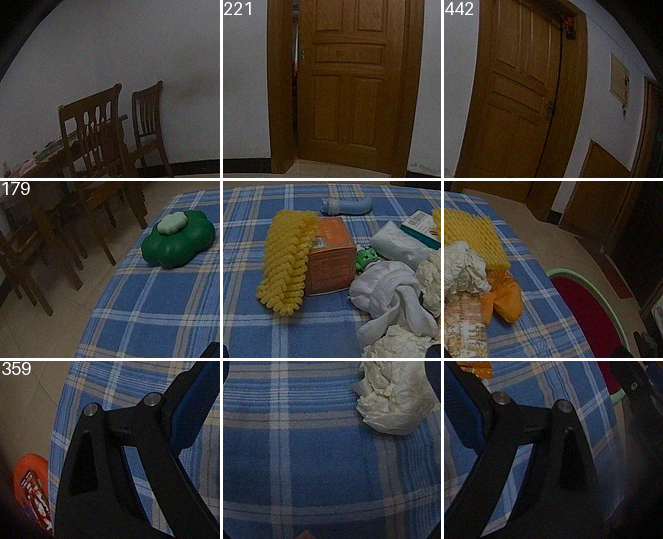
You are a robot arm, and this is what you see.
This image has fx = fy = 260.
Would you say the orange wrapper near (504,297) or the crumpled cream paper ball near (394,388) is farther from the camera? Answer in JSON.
{"value": "orange wrapper"}

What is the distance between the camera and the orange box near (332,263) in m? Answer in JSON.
{"value_m": 0.202}

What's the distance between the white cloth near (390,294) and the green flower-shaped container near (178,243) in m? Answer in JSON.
{"value_m": 0.218}

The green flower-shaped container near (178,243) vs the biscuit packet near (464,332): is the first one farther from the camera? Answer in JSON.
{"value": true}

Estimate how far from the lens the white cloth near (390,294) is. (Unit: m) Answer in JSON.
{"value_m": 0.173}

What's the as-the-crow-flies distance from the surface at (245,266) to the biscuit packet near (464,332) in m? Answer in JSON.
{"value_m": 0.210}

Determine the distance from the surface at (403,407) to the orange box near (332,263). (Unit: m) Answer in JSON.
{"value_m": 0.120}

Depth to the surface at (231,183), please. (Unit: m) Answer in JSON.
{"value_m": 1.688}

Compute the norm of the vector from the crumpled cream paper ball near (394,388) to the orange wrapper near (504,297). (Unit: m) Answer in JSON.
{"value_m": 0.151}

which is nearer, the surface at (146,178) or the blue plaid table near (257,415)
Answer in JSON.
{"value": "blue plaid table near (257,415)"}

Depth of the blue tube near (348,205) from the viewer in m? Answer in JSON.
{"value_m": 0.315}

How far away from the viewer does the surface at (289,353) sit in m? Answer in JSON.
{"value_m": 0.182}

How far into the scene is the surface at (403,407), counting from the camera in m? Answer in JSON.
{"value_m": 0.121}

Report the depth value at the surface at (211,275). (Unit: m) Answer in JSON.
{"value_m": 0.238}

